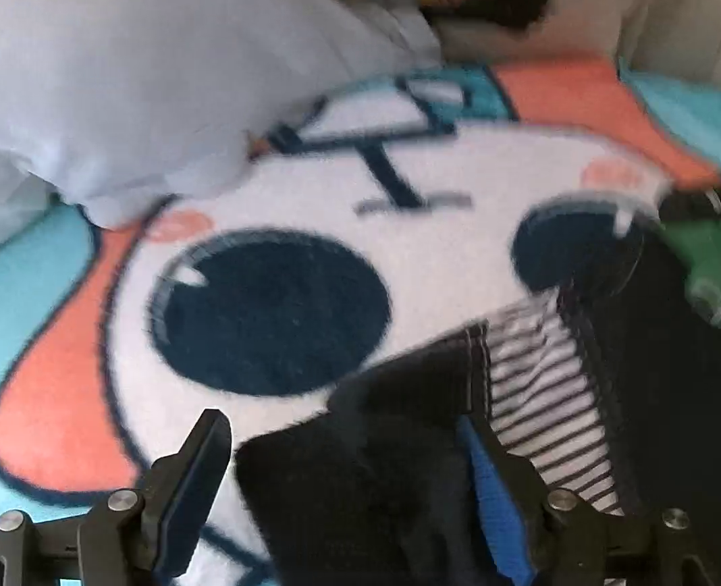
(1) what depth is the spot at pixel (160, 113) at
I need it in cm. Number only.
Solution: 18.0
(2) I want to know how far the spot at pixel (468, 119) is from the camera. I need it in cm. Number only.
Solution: 23.4
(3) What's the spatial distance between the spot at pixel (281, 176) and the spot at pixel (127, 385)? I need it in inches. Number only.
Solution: 5.3
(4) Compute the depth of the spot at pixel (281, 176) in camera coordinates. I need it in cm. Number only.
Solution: 21.9
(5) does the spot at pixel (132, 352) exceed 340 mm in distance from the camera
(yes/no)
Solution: No
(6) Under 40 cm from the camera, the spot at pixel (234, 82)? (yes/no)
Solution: Yes
